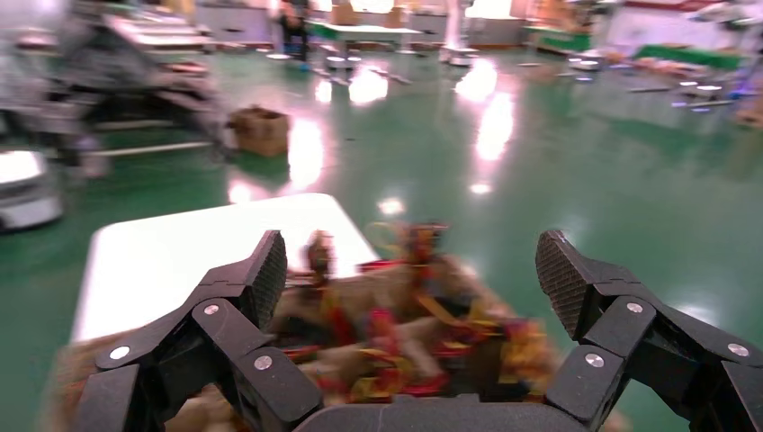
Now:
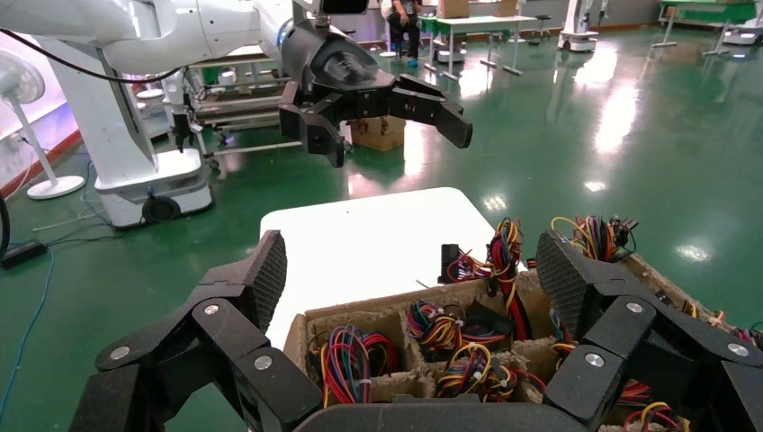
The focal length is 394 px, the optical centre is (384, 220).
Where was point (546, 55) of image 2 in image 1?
[431, 67]
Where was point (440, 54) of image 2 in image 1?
[329, 60]
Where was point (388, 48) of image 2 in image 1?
[277, 50]
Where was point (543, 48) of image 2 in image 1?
[429, 60]
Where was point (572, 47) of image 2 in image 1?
[454, 61]
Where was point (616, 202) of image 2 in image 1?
[495, 205]
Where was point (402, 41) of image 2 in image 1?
[292, 44]
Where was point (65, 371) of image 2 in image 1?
out of view
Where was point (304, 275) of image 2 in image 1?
[145, 294]
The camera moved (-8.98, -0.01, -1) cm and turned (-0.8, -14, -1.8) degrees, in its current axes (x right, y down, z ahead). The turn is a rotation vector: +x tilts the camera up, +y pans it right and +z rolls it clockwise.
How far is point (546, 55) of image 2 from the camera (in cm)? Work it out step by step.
In image 1: (431, 67)
Lens distortion: small
Without the rotation = (431, 67) rotated by (0.8, 14, 1.8) degrees = (540, 54)
Disparity in x = 540 − 546 = -6 px, too small to triangulate
Depth by eye ≈ 521.3 cm
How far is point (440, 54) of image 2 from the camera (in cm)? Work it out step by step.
In image 1: (329, 60)
Lens distortion: small
Without the rotation = (329, 60) rotated by (0.8, 14, 1.8) degrees = (431, 54)
Disparity in x = 431 − 440 = -9 px, too small to triangulate
Depth by eye ≈ 522.3 cm
